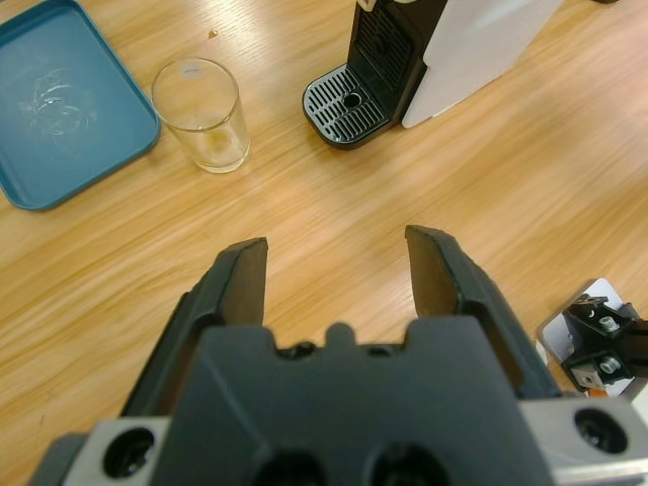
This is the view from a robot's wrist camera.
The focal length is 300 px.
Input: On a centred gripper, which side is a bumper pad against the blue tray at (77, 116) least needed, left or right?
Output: right
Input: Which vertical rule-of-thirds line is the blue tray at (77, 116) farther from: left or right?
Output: right
